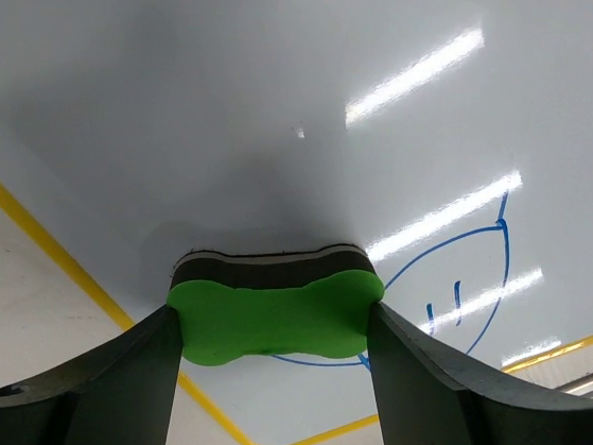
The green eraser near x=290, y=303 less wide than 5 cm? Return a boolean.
true
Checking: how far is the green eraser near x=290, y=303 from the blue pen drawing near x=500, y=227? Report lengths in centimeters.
8.0 cm
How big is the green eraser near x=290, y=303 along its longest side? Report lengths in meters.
0.067 m
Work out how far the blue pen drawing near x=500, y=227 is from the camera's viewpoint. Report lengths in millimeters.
148 mm
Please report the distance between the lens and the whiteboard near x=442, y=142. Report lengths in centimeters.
12.6 cm
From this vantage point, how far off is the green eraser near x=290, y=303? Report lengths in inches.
5.4 in
